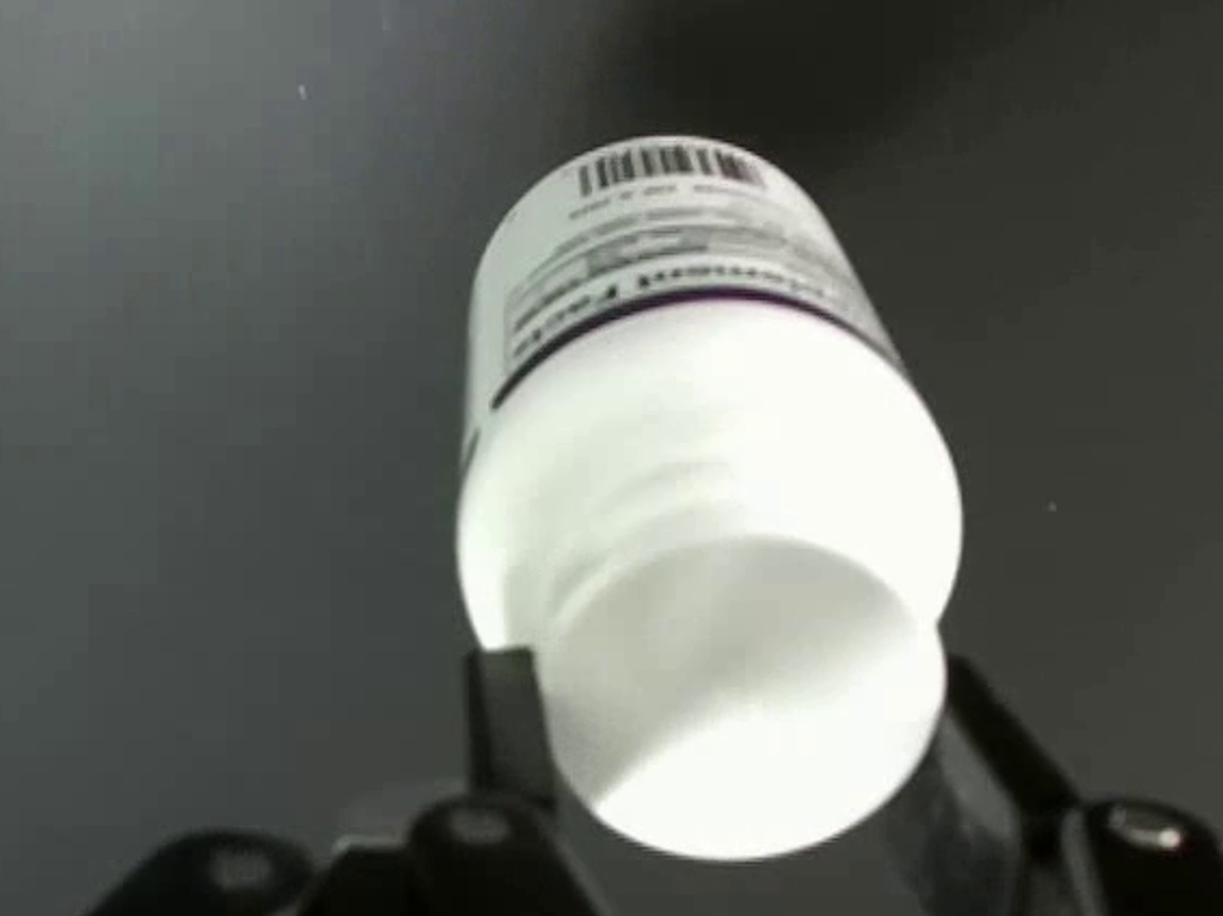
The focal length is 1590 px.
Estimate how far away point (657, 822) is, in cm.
16.4
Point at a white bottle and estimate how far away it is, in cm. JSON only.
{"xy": [707, 526], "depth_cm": 15.6}
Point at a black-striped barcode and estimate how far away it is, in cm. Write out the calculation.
Location: (660, 158)
Edge pixels: (577, 171), (754, 162)
Apparent span = sqrt((754 - 577)^2 + (171 - 162)^2) = 177 px
True span: about 2.6 cm
Distance from the camera = focal length * true span / apparent span = 1590 * 2.6 / 177 = 23.4 cm
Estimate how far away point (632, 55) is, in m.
0.30
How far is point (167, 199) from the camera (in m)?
0.32
